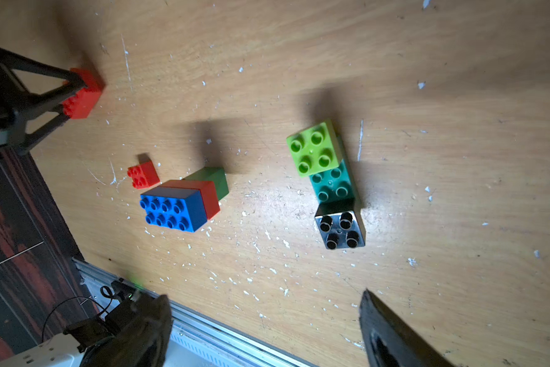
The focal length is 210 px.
Question: If someone viewed this photo upside down, would the black brick near column 340, row 229 look lower than the lime brick near column 312, row 149 to them?
Answer: No.

Question: To drag a selection box from the center of the black brick near column 340, row 229 to the center of the lime brick near column 312, row 149 in top-origin pixel coordinates, would the y displacement be positive or negative?
Answer: Negative.

